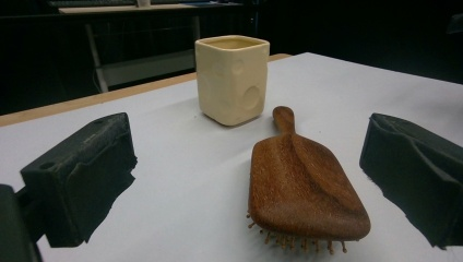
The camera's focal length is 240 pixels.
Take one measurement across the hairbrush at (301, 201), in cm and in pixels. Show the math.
Physical size ≈ 11.2 cm
Endpoints: (252, 150), (346, 248)
Size in the image = sqrt((346 - 252)^2 + (248 - 150)^2) = 136 px
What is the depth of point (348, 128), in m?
0.347
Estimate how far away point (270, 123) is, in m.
0.353
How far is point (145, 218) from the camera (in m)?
0.205
